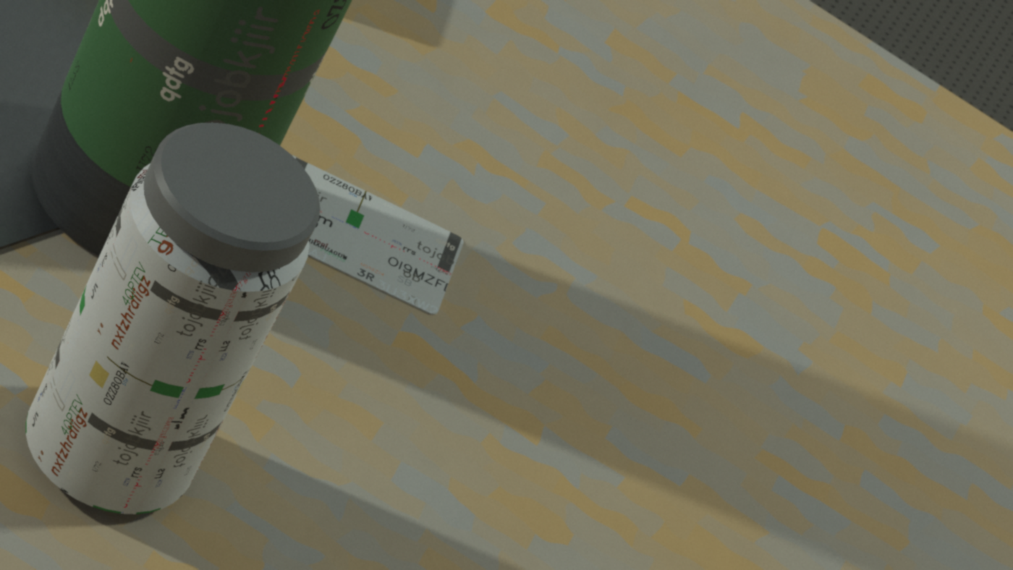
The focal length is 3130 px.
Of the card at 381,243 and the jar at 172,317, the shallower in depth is the jar.
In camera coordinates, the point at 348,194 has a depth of 1.33 m.
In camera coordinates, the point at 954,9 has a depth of 3.00 m.
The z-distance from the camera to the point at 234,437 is 1.21 m.
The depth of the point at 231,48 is 1.17 m.
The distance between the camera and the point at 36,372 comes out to 1.19 m.
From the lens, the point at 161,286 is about 1.07 m away.
